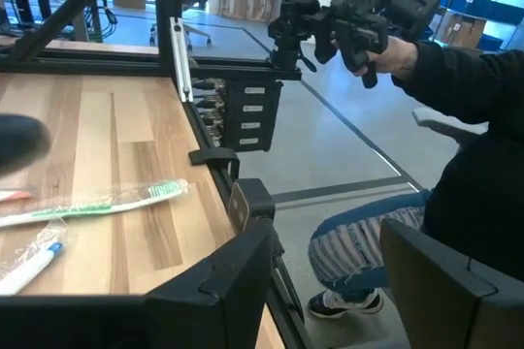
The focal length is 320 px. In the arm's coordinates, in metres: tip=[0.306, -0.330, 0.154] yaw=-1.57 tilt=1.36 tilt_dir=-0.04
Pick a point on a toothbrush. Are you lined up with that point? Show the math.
Toothbrush: pixel (168, 189)
Where the gripper would land if it went straight down: below the picture
Error right in the picture ≈ -0.131 m
Error up in the picture ≈ 0.198 m
Picture right, in the arm's axes = (cos(yaw), sin(yaw)) = (cos(-1.57), sin(-1.57)) = (0.001, -1.000)
Picture up, in the arm's axes = (-sin(yaw), cos(yaw)) = (1.000, 0.001)
Move = error right * picture right + error up * picture up = -0.131 * (0.001, -1.000) + 0.198 * (1.000, 0.001) = (0.198, 0.131) m
Target = tip + move = (0.306, -0.330) + (0.198, 0.131) = (0.504, -0.199) m
Length of the move = sqrt(0.198^2 + 0.131^2) = 0.237 m
Lined up (within 0.02 m)? 0.237 >= 0.02, so no
